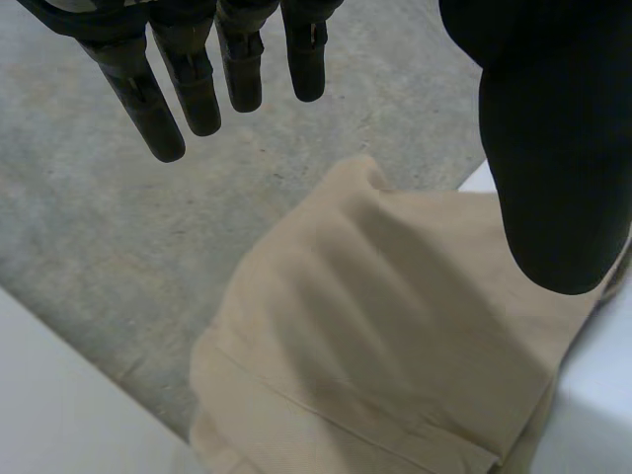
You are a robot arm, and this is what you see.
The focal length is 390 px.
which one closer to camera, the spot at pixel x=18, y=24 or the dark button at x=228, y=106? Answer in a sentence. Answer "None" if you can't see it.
None
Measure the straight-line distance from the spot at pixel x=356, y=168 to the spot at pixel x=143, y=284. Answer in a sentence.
The distance is about 11.6 in.
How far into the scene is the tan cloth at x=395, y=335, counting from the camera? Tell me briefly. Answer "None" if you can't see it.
About 7.1 in from the camera.
